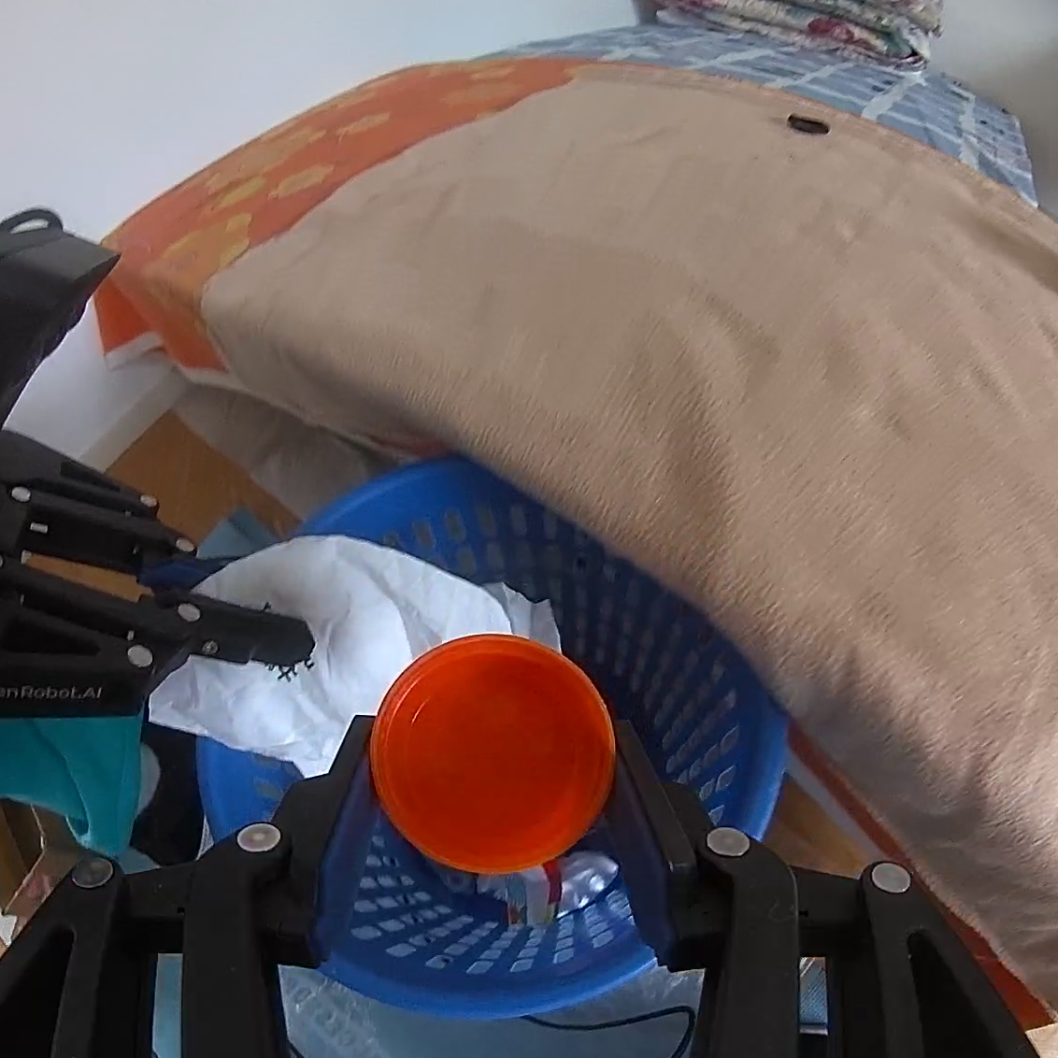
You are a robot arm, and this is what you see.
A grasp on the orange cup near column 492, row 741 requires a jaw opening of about 2 in.
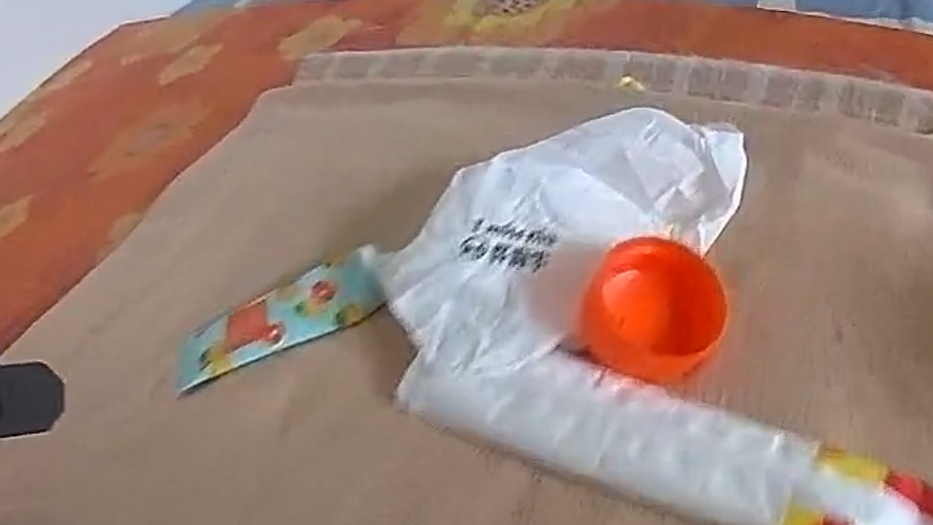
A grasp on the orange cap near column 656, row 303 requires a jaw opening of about 2 in.
